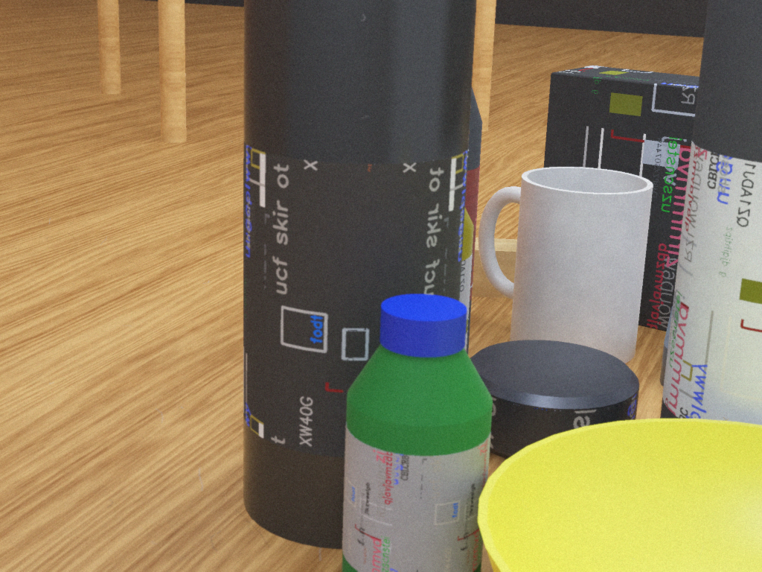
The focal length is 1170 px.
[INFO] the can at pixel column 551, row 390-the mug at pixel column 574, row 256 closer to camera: The can
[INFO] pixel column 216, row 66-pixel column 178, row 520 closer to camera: Pixel column 178, row 520
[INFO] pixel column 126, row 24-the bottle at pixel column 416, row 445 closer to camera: The bottle at pixel column 416, row 445
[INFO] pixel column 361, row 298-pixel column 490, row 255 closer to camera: Pixel column 361, row 298
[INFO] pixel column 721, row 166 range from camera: 18.1 inches
